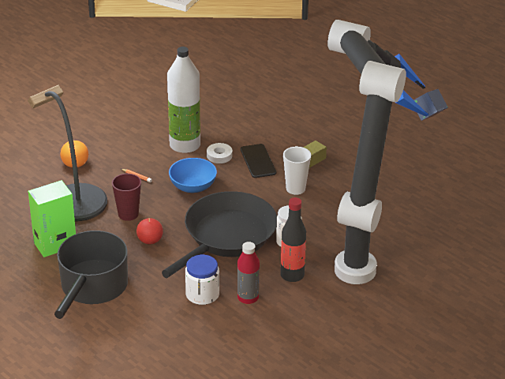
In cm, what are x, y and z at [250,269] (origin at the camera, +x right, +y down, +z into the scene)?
(-0.5, 19.1, 317.8)

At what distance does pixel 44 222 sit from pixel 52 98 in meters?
0.34

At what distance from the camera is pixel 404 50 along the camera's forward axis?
4.19 meters

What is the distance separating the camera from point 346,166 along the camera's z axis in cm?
369.5

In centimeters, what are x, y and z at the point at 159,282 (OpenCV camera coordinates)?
(-23.0, 23.0, 330.4)

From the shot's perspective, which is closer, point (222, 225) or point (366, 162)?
point (366, 162)

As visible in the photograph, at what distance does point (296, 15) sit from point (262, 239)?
114.2cm

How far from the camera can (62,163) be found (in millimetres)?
3694

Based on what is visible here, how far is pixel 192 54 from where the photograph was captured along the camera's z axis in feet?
13.62

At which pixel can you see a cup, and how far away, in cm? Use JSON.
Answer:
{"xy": [127, 195], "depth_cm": 343.2}

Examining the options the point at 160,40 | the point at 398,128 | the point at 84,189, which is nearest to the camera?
the point at 84,189

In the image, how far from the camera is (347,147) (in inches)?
148.41

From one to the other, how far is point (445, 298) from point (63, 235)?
38.14 inches

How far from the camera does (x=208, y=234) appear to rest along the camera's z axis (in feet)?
11.31

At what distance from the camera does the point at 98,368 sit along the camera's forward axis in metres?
3.06

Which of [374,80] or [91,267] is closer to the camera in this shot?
[374,80]

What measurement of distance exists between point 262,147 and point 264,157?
49 mm

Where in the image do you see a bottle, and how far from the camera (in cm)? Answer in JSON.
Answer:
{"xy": [293, 244], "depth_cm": 323.6}

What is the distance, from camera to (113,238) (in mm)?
3307
